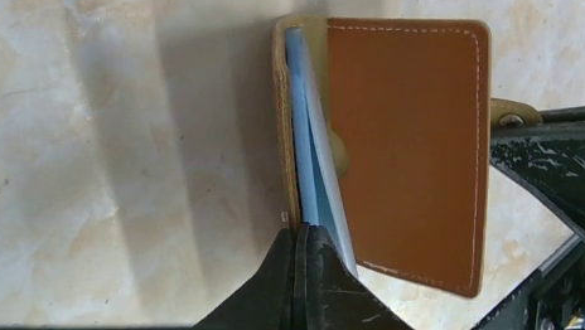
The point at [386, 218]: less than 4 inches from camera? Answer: No.
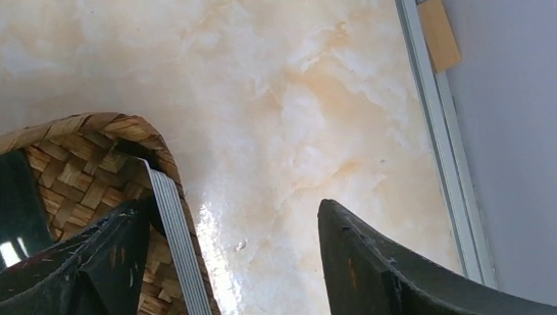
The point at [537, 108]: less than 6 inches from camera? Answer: No.
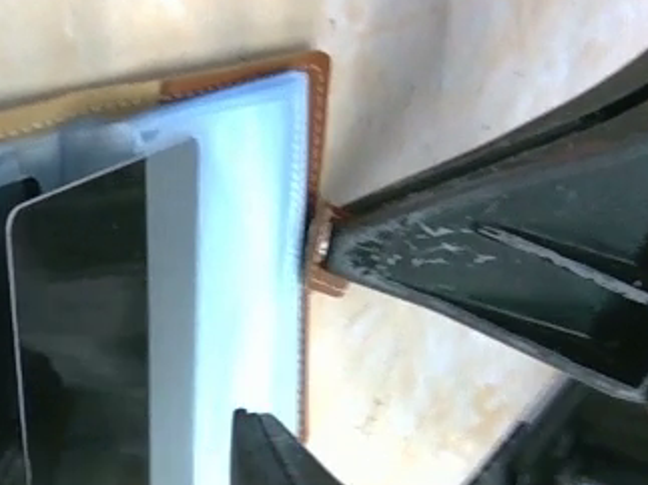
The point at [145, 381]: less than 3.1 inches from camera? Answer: No.
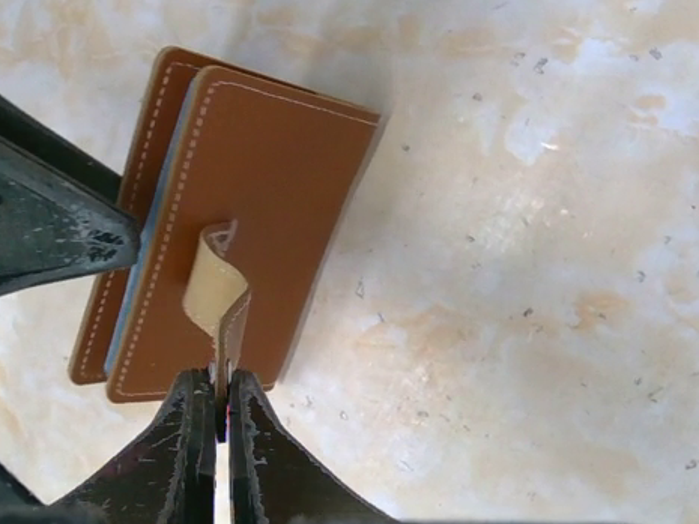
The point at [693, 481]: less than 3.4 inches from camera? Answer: No.
